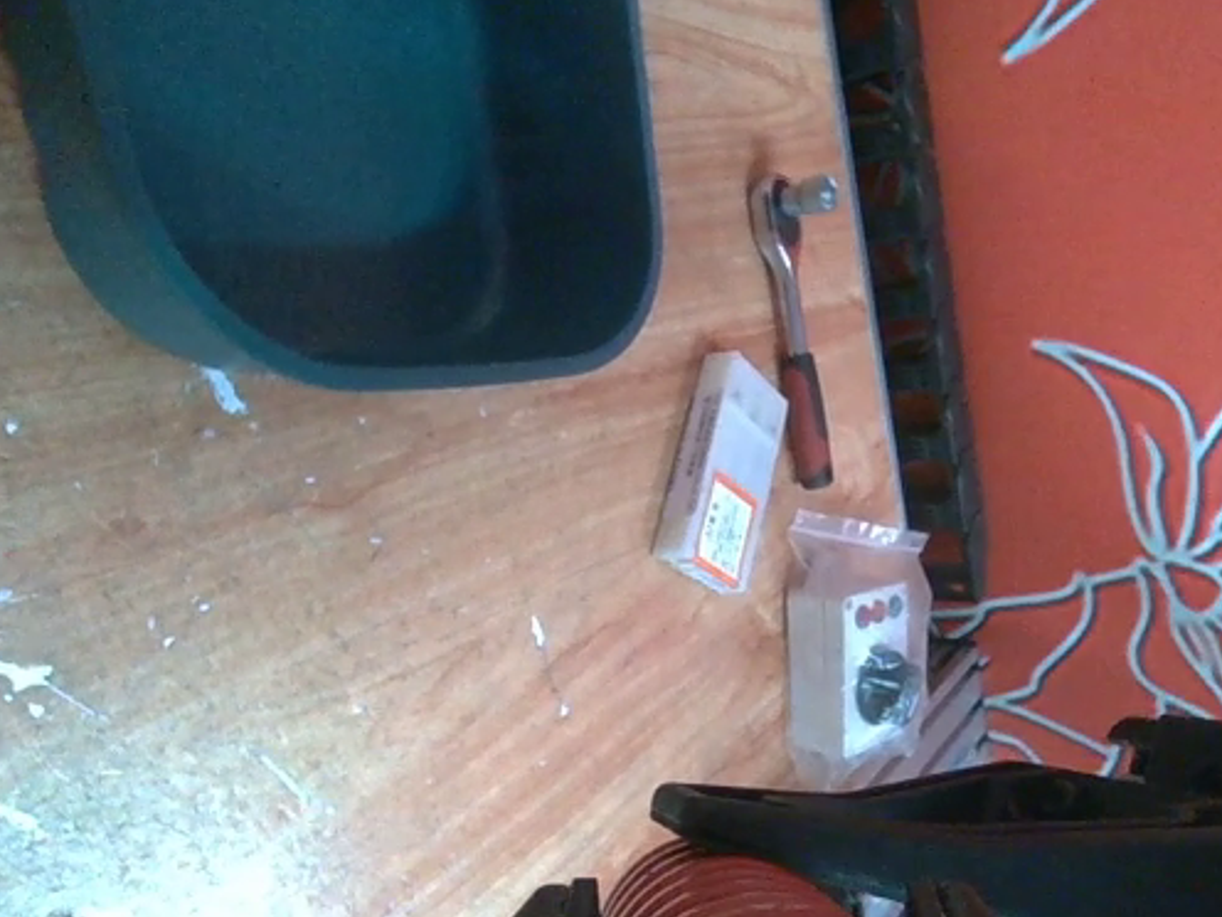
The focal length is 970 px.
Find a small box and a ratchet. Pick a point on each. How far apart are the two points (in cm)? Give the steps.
Small box: pixel (720, 472), depth ≈ 41.5 cm
Ratchet: pixel (794, 319), depth ≈ 47.3 cm
Gap in the image plane ≈ 8.9 cm
Depth gap = 47.3 - 41.5 = 5.8 cm
Distance = √(gap in the image plane² + depth gap²) = √(8.9² + 5.8²) = 10.6 cm
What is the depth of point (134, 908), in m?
0.246
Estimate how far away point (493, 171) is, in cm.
32.5
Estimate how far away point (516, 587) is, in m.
0.348
